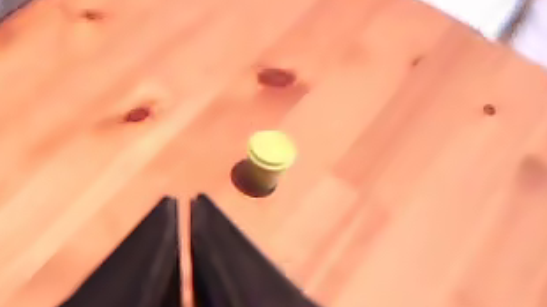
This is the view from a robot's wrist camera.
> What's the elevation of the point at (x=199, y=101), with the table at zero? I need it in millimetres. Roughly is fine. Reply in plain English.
Relative to the table, the height of the point at (x=199, y=101) is 0 mm.
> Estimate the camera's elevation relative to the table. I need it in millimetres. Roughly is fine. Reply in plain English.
The lens's height over the table is 426 mm.
